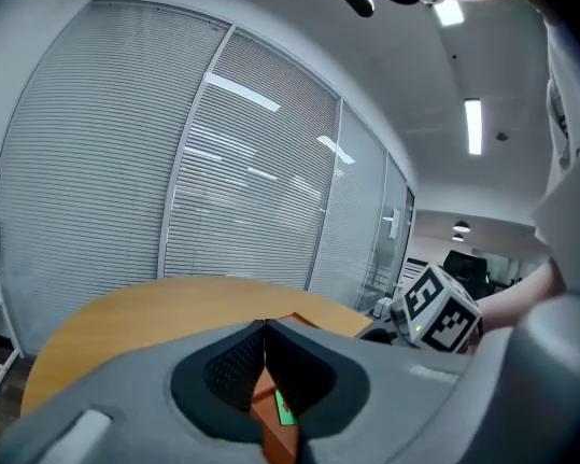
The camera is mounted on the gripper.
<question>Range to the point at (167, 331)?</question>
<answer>282 millimeters</answer>
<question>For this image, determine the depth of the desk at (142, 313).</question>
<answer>298 millimeters</answer>
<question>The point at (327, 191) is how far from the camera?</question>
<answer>1367 millimeters</answer>
